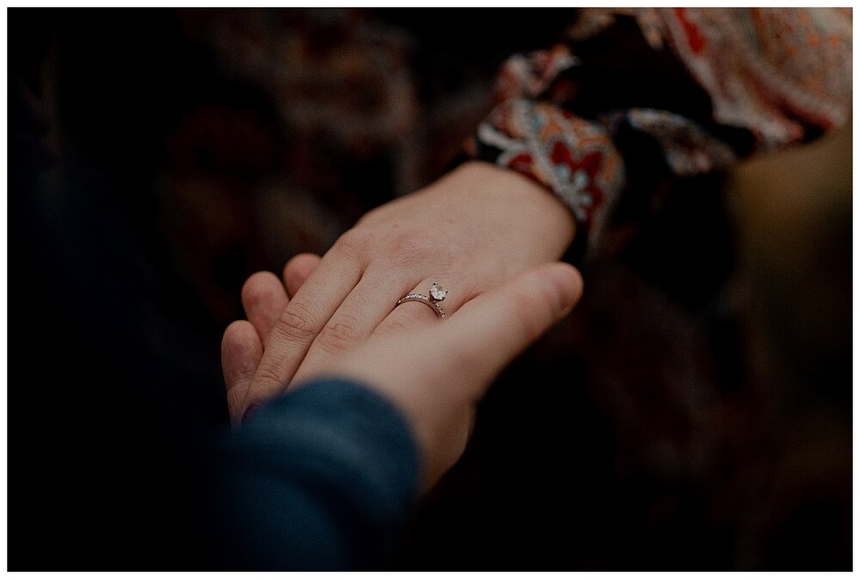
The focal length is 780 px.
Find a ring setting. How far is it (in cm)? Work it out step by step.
Pixel: (428, 298)
Opposite edges: (397, 300), (444, 298)
Size in the image = √((444 - 397)² + (300 - 298)²) = 47 px
True size ≈ 1.8 cm
Distance = focal length · true size / size in the image = 780 · 1.8 / 47 = 29.9 cm
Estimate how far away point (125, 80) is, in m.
0.389
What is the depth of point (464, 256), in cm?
31.9
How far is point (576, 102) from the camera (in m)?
0.364
